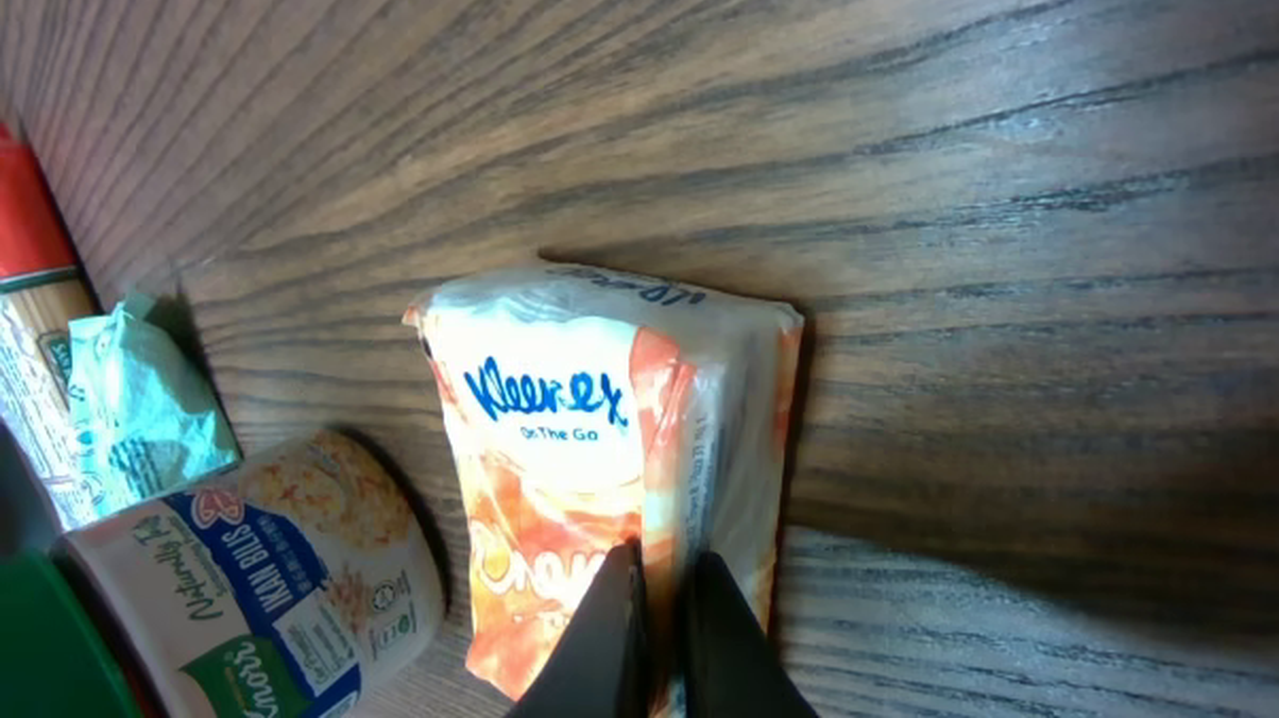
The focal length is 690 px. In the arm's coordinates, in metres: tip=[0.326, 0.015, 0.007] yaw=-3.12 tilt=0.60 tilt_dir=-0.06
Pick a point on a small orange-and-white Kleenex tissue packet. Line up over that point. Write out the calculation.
Small orange-and-white Kleenex tissue packet: at (574, 442)
Where the gripper would land: (735, 521)
Gap right in the image ~ -0.017 m
Gap up in the image ~ 0.017 m
Image right, in the arm's axes = (cos(yaw), sin(yaw)) = (cos(-3.12), sin(-3.12)) = (-1.000, -0.022)
Image up, in the arm's axes = (-sin(yaw), cos(yaw)) = (0.022, -1.000)
Move = gap right * image right + gap up * image up = -0.017 * (-1.000, -0.022) + 0.017 * (0.022, -1.000) = (0.017, -0.017) m
Target = tip + move = (0.326, 0.015) + (0.017, -0.017) = (0.343, -0.002) m
Distance to move = sqrt(0.017**2 + (-0.017)**2) = 0.024 m
Lined up already (within 0.02 m)? 0.024 >= 0.02, so no
